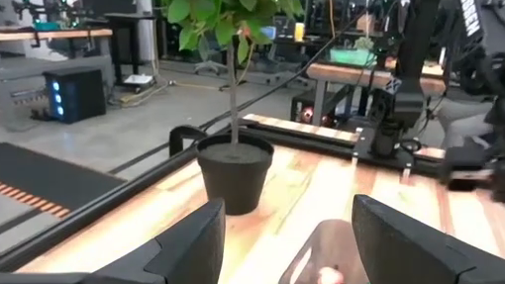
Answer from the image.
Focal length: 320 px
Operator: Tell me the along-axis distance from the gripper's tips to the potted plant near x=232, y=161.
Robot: 0.34 meters
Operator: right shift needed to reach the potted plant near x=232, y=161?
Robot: no
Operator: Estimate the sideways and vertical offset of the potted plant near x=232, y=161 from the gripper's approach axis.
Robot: left: 0.05 meters, down: 0.11 meters
